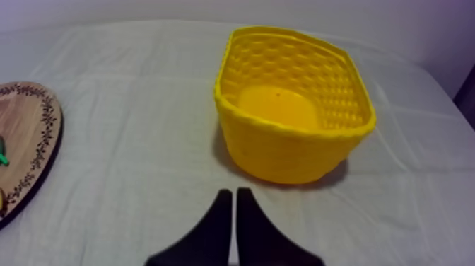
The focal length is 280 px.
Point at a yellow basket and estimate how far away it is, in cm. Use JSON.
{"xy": [297, 117], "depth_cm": 40.4}
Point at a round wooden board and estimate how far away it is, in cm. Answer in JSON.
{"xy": [30, 108], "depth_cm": 32.4}
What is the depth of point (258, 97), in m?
0.420
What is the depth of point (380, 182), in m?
0.345
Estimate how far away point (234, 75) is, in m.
0.380
